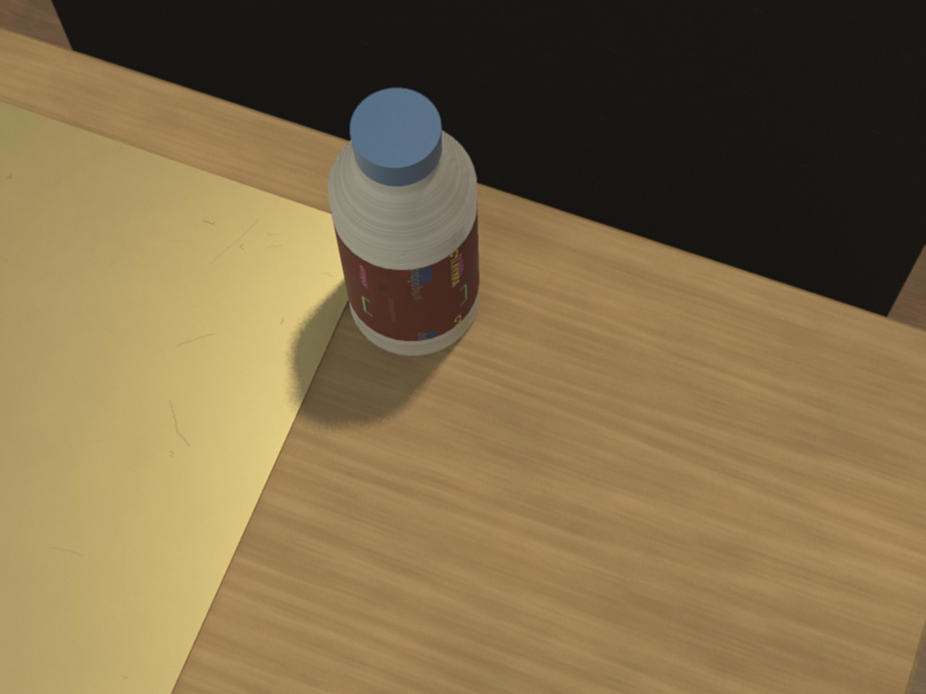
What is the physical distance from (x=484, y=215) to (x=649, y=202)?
757mm

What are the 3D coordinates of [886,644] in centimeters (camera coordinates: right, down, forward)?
(15.6, 11.0, 63.1)

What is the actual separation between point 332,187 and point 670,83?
27.96 inches

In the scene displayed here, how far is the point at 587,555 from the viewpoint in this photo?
0.65m

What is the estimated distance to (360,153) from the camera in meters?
0.56

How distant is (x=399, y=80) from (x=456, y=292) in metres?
0.80

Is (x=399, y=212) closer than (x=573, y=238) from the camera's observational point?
Yes

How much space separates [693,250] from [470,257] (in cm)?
88.6

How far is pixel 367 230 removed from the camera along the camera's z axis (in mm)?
586

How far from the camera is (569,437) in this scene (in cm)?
66.4

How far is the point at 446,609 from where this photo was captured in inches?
25.15

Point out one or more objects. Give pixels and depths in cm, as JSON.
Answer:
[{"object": "bottle", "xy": [406, 225], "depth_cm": 58.1}]

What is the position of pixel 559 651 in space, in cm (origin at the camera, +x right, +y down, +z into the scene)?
(3.6, 11.2, 63.2)

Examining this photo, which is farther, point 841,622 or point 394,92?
point 841,622

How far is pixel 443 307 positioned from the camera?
2.102 ft

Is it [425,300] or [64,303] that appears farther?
[64,303]

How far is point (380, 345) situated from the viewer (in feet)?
2.22

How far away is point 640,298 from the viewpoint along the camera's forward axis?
686 millimetres
